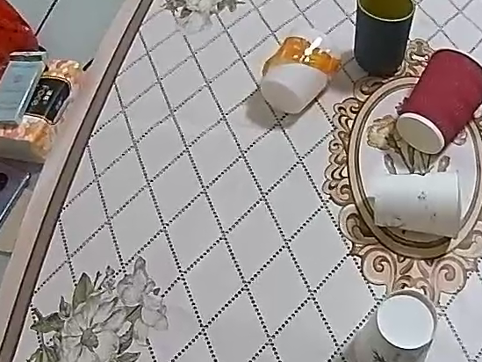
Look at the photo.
If the arm adds an item to the left end of the row formed by the orange-and-white cup seen at (299, 73) and the red cup seen at (444, 99), which one does it go next to, the orange-and-white cup seen at (299, 73) or the red cup seen at (444, 99)?
a) the red cup
b) the orange-and-white cup
b
Suppose the orange-and-white cup seen at (299, 73) is to be moved into the dark green cup seen at (383, 29)'s column of the photo. Is the needed shift toward the left?
a) no
b) yes
a
To get the white paper cup seen at (416, 203) out of the picture by the longest sideways route, do I slide it right or left?
a) right
b) left
b
